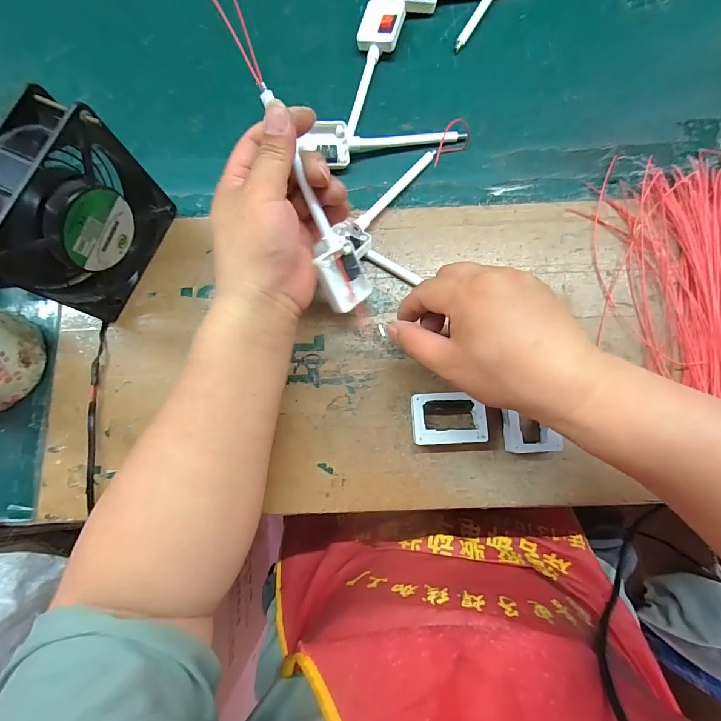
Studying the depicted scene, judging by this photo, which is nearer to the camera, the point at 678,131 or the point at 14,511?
the point at 14,511

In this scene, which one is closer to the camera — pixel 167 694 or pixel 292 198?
pixel 167 694

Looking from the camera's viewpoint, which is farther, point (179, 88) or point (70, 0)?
point (70, 0)

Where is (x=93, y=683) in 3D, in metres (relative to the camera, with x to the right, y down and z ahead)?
(-0.131, 0.159, 0.184)

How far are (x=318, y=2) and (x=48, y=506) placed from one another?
53.9 cm

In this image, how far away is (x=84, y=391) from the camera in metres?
0.312

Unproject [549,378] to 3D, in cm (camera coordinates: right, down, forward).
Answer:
(10.3, 1.0, 20.3)

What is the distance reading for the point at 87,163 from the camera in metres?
0.247

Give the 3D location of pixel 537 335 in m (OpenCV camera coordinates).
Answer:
(0.096, -0.014, 0.204)

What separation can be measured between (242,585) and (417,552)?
560 mm

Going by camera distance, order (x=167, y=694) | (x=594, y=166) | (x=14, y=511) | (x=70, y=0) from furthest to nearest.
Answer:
(x=70, y=0), (x=594, y=166), (x=14, y=511), (x=167, y=694)

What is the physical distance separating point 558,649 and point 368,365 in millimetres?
226

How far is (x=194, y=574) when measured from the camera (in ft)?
0.766

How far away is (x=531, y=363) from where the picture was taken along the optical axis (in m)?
0.203

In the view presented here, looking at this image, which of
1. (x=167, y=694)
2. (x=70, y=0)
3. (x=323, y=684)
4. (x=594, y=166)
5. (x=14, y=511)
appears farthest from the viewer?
(x=70, y=0)

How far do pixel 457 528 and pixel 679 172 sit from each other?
394mm

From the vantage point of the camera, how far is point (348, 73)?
1.251ft

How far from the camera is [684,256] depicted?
0.324m

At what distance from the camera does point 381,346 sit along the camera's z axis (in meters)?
0.322

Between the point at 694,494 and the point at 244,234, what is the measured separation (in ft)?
0.935

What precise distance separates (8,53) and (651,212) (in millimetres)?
634

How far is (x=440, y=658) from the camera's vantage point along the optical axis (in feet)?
0.669

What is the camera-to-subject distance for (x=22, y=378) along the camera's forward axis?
0.305 m
